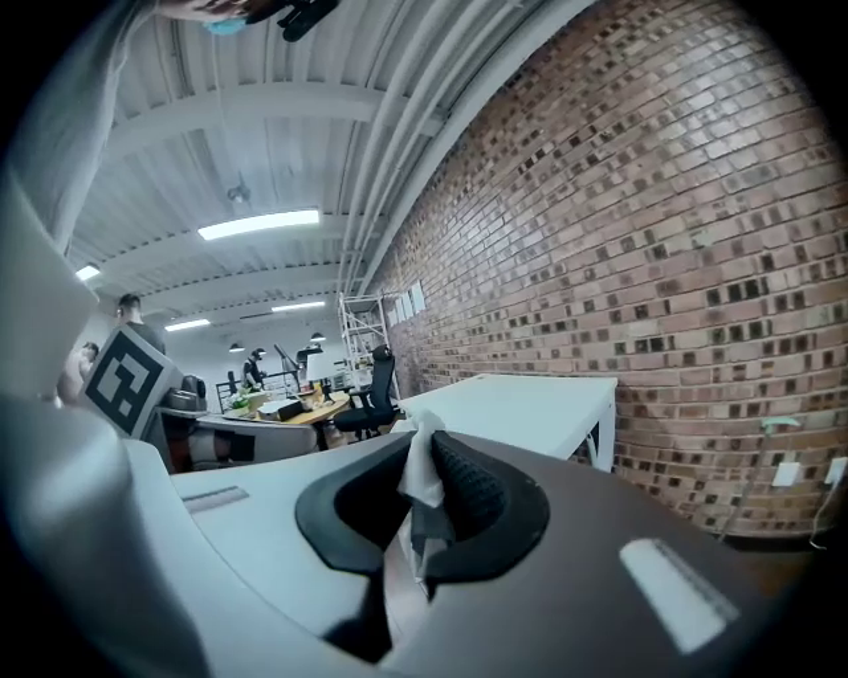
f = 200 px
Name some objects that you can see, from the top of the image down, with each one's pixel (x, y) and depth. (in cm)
- white metal shelving rack: [362, 319], 357.2 cm
- black office chair: [376, 409], 190.3 cm
- wooden desk: [318, 417], 104.2 cm

